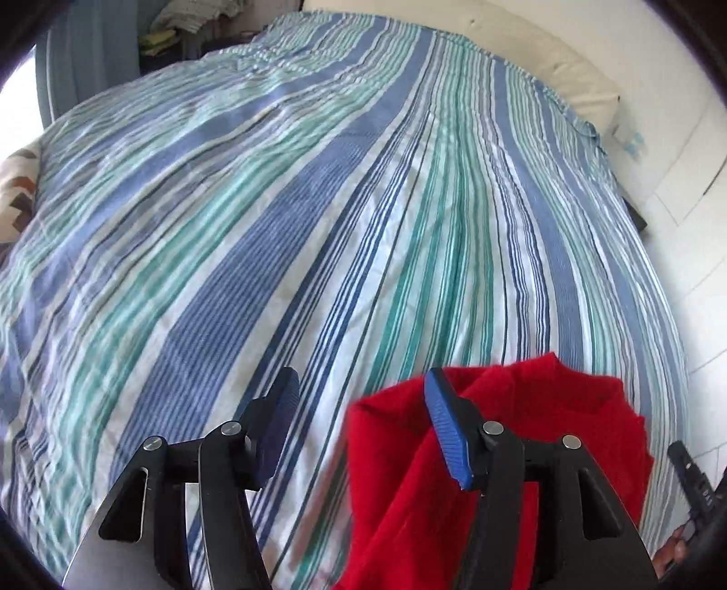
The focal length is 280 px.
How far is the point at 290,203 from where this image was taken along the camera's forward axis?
0.824ft

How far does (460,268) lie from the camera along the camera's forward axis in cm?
24.7

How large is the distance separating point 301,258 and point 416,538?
8.26 inches

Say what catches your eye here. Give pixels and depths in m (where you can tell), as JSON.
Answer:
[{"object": "white wall", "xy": [681, 181]}, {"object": "cream pillow", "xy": [545, 59]}, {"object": "striped bed cover", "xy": [317, 204], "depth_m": 0.257}, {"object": "small red knit sweater", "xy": [545, 408], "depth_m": 0.176}]

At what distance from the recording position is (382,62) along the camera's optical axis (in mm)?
678

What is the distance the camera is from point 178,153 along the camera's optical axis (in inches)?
10.26

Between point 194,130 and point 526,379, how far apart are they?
19.40 inches

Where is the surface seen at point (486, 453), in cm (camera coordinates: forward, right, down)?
(6.7, 3.7, 4.4)

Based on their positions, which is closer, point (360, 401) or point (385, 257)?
point (360, 401)

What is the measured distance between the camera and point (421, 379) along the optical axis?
0.173 meters

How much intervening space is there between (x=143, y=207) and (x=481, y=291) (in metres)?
0.342

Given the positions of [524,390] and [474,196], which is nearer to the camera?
[524,390]

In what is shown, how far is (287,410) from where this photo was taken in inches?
3.82

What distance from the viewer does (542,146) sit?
0.625 meters

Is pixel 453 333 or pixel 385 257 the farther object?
pixel 385 257

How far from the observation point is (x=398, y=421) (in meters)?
0.152

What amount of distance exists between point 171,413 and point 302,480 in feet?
0.298

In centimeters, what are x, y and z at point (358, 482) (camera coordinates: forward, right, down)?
(13.1, -0.1, 9.9)
